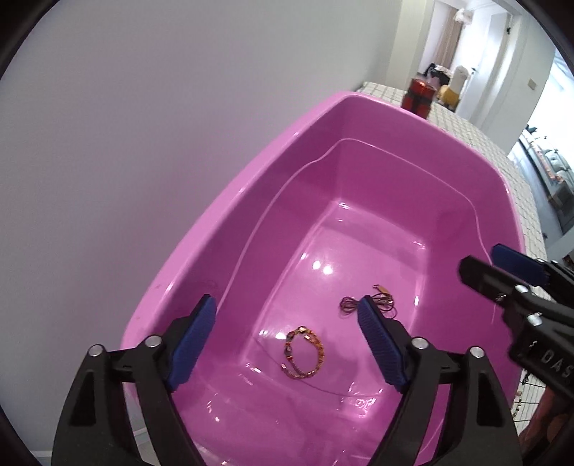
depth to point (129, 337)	8 centimetres
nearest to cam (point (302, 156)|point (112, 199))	point (112, 199)
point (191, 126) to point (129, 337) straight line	19 centimetres
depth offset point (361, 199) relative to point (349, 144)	7 centimetres
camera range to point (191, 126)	18 centimetres
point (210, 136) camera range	21 centimetres
